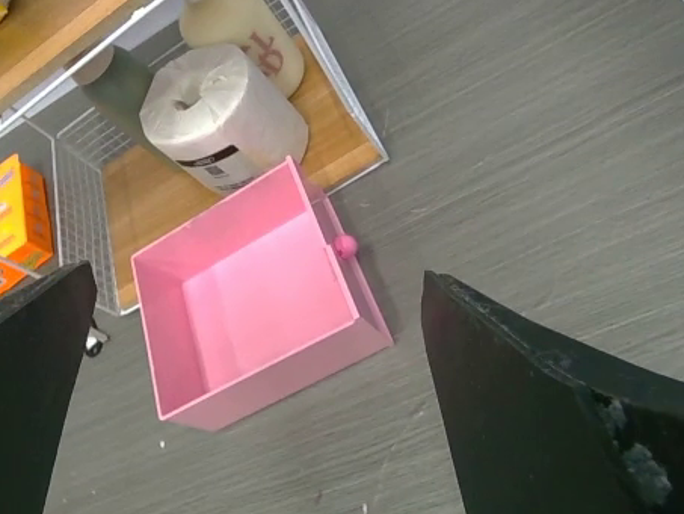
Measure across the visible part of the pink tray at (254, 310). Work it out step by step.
Actual size ≈ 16.2 cm
Edge pixels: (199, 216), (287, 395)
Apparent size = √((287 − 199)² + (395 − 216)²) = 199 px
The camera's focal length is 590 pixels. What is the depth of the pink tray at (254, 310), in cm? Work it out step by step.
Distance = focal length × actual size / apparent size = 590 × 16.2 / 199 = 48.0 cm
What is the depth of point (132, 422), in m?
0.526
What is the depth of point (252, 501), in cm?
44.0
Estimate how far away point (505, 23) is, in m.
0.511
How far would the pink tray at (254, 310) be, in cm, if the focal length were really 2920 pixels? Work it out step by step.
Distance = focal length × actual size / apparent size = 2920 × 16.2 / 199 = 237.7 cm
